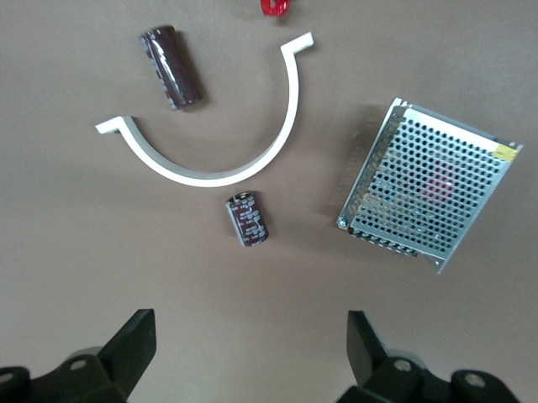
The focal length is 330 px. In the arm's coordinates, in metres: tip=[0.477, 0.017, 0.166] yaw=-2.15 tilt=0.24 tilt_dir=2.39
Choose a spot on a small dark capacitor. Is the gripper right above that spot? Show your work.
Small dark capacitor: pixel (249, 220)
Going straight down, the gripper lands at: (268, 211)
Error right in the image ≈ -0.017 m
Error up in the image ≈ -0.002 m
Image right, in the arm's axes = (cos(yaw), sin(yaw)) = (cos(-2.15), sin(-2.15)) = (-0.547, -0.837)
Image up, in the arm's axes = (-sin(yaw), cos(yaw)) = (0.837, -0.547)
Move = error right × image right + error up × image up = -0.017 × (-0.547, -0.837) + (-0.002) × (0.837, -0.547) = (0.008, 0.015) m
Goal = tip + move = (0.477, 0.017) + (0.008, 0.015) = (0.485, 0.032) m
Distance to move = √(0.008² + 0.015²) = 0.017 m
Lined up (within 0.02 m)? 0.017 < 0.02, so yes
